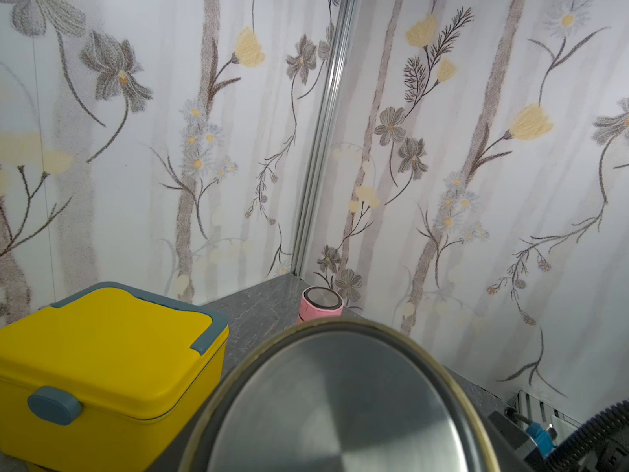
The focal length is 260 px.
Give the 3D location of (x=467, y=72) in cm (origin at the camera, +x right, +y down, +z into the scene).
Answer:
(37.1, -37.0, 59.8)

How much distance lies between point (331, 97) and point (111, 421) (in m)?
0.798

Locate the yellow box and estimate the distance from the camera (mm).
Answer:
(101, 367), 307 mm

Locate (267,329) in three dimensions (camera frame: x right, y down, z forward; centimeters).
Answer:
(-10.7, 20.5, 63.4)

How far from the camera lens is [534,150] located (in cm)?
54.4

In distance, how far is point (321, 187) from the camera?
0.867 metres

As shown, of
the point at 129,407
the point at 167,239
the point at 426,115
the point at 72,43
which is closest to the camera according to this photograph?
the point at 129,407

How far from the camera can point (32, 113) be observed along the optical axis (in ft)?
1.309

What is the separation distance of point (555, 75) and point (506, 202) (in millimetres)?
264

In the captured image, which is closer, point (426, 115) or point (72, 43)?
point (72, 43)

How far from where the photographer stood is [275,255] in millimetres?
874

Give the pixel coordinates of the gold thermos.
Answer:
[337,409]

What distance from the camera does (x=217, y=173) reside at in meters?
0.633

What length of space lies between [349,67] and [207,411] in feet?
2.847

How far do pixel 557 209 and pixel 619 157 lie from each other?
0.445 ft

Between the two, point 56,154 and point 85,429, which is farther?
point 56,154

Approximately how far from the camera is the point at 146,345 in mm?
341

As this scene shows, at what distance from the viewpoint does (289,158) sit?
0.785 metres

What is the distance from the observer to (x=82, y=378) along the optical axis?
0.293 metres
